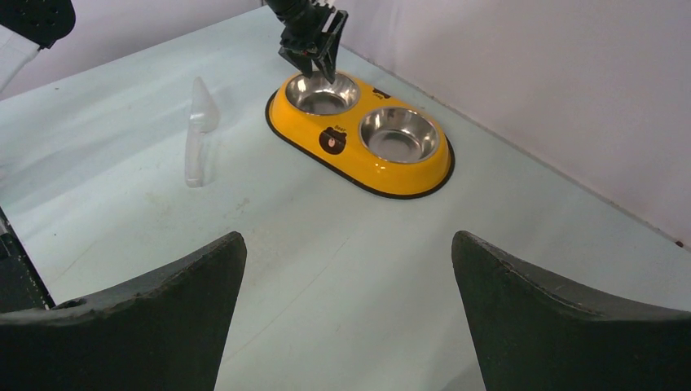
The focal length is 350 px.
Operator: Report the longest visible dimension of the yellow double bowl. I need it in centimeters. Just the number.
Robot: 34.7
